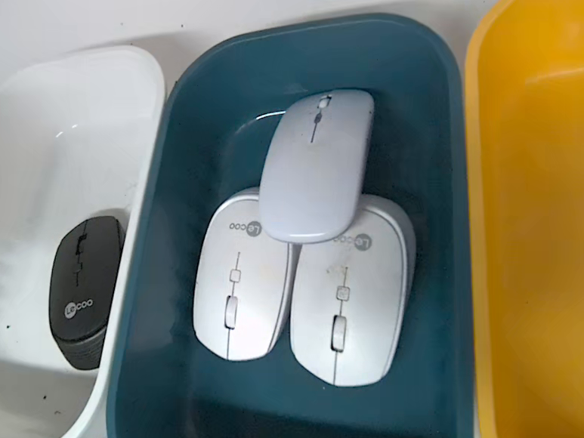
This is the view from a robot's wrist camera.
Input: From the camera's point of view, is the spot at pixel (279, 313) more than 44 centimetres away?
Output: nope
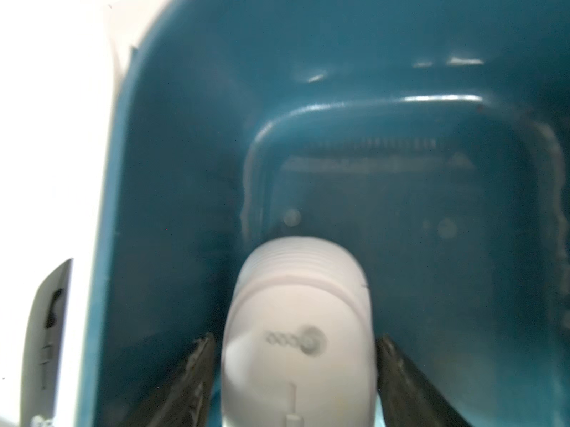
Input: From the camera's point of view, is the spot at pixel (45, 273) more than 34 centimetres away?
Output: nope
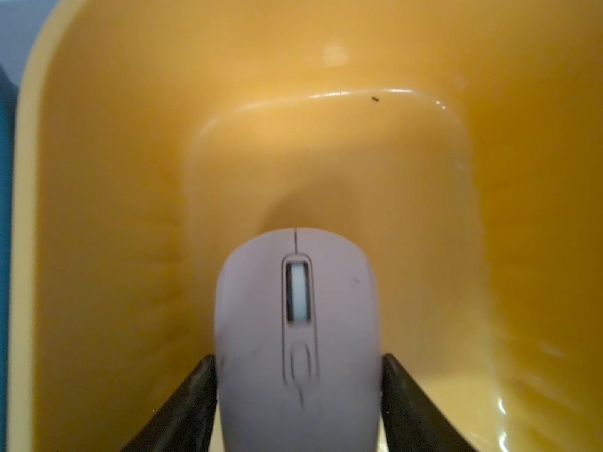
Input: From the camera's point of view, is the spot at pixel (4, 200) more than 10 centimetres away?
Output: nope
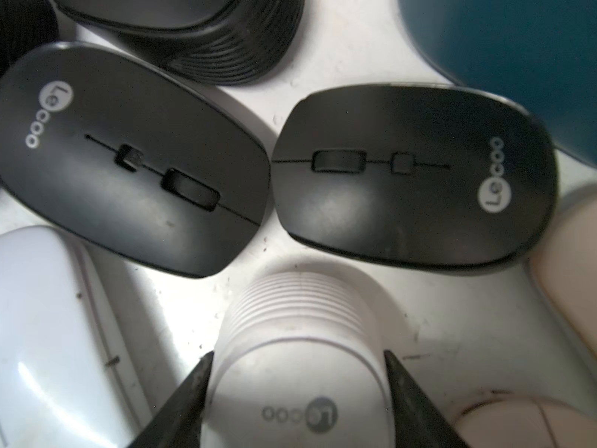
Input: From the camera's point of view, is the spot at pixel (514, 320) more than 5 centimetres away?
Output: yep
